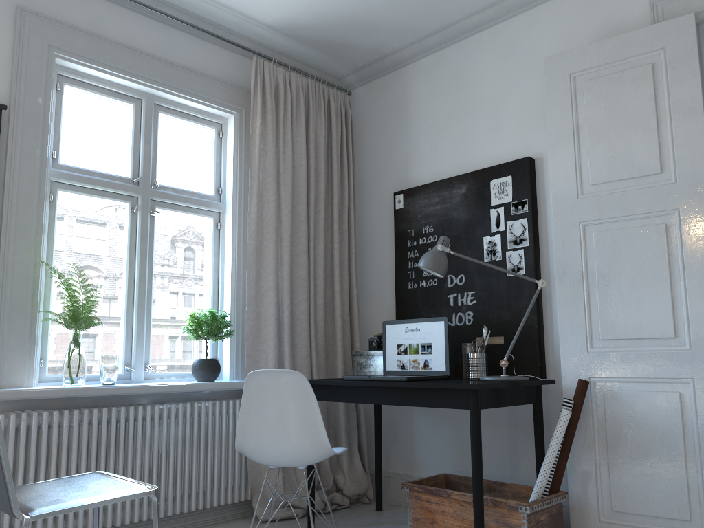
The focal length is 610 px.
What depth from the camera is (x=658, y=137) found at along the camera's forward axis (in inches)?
106

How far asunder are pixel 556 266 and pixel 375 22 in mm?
1795

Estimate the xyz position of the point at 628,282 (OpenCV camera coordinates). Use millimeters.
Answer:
(1226, 31, 2702)

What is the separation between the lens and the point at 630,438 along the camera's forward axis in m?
2.63

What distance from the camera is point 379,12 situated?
11.4 ft

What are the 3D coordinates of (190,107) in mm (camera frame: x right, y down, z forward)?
(-948, -986, 3586)

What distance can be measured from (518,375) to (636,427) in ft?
1.80

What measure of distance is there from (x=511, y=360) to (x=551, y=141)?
1.12 metres

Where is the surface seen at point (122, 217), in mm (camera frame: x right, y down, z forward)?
(-1231, -309, 3273)

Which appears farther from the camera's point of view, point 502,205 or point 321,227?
point 321,227

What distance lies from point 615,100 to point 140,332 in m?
2.62

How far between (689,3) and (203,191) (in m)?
2.66

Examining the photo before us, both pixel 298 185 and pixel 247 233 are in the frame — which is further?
pixel 298 185

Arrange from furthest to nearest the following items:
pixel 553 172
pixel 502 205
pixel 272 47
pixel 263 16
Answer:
pixel 272 47, pixel 263 16, pixel 502 205, pixel 553 172

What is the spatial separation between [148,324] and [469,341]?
1.75 metres

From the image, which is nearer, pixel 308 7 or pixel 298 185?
pixel 308 7

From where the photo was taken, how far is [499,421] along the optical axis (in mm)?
3238

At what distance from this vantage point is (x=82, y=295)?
3.08 metres

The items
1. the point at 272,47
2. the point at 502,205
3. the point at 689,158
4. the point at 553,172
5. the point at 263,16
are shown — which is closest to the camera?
the point at 689,158

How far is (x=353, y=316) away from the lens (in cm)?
387

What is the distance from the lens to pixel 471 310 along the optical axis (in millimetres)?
3359

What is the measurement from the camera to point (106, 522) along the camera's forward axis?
279 cm

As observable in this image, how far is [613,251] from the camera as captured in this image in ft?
9.03
